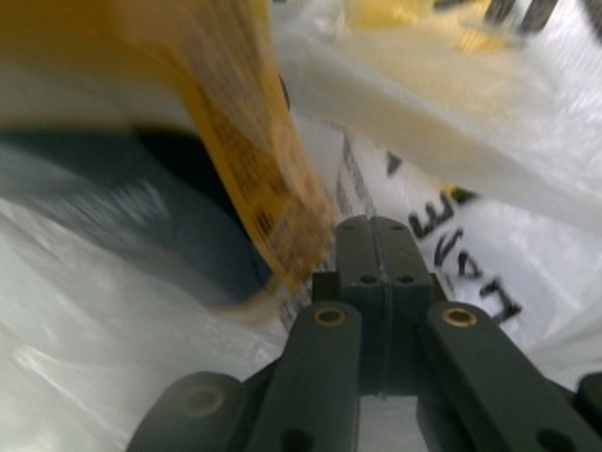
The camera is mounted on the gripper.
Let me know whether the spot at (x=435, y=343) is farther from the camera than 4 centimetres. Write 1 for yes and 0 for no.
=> 1
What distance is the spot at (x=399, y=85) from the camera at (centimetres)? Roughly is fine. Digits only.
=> 14
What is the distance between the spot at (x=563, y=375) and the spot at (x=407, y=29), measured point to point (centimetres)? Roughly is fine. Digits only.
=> 13
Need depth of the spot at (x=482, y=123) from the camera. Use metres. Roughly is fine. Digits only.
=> 0.13
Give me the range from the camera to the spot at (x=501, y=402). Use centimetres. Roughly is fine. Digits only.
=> 5
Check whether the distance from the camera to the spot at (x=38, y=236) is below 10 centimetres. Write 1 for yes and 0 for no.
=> 0
